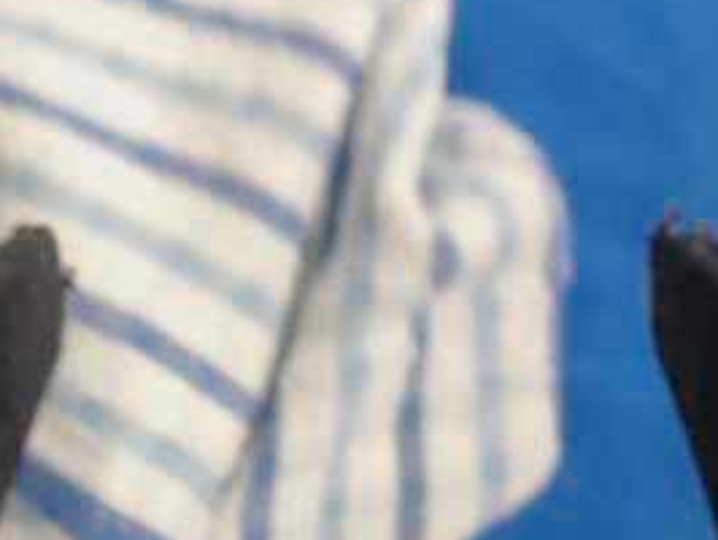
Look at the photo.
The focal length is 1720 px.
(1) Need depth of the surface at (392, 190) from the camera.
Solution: 12.0 inches
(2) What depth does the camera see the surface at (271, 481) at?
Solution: 11.7 inches
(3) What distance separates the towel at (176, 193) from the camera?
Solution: 12.0 inches
